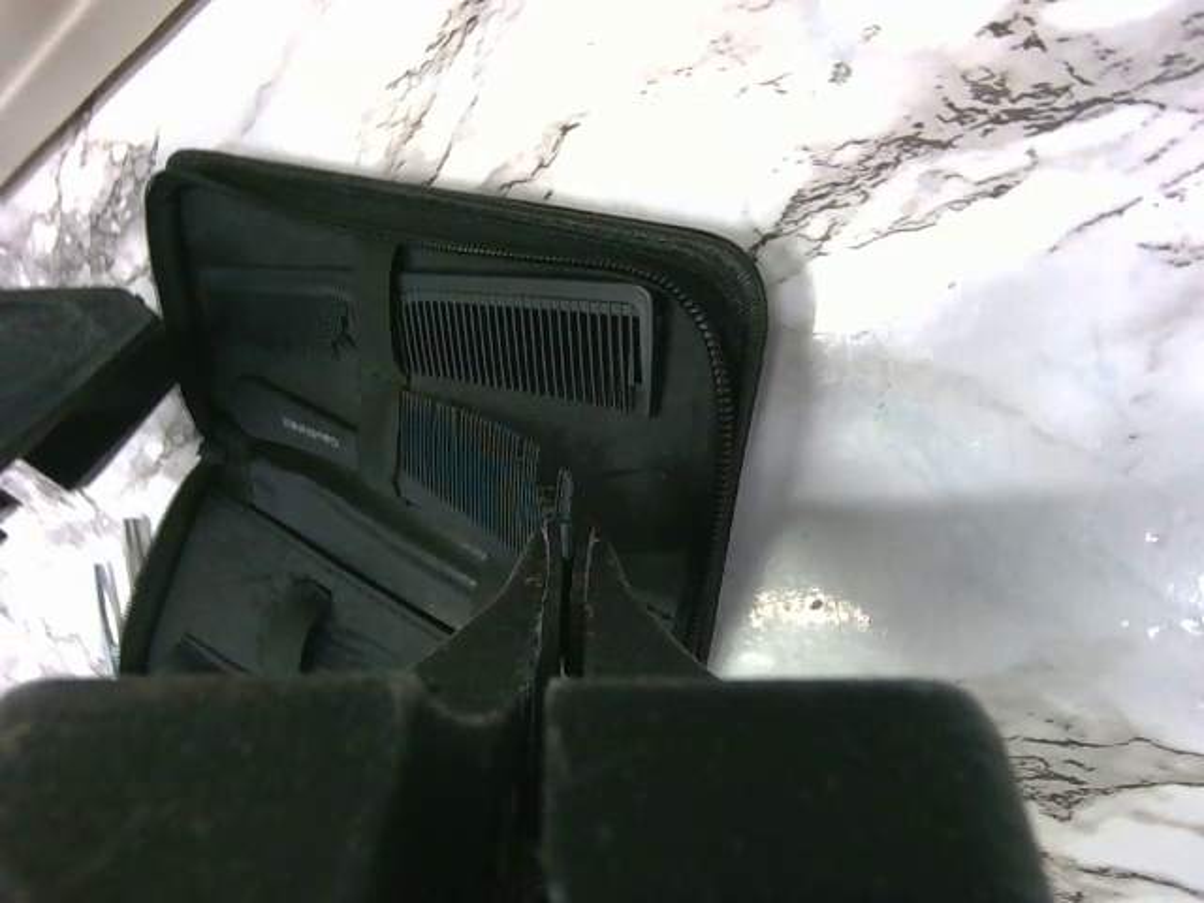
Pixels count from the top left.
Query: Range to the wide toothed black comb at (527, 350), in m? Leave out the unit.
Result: 0.176
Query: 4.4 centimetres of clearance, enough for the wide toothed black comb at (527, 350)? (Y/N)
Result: Y
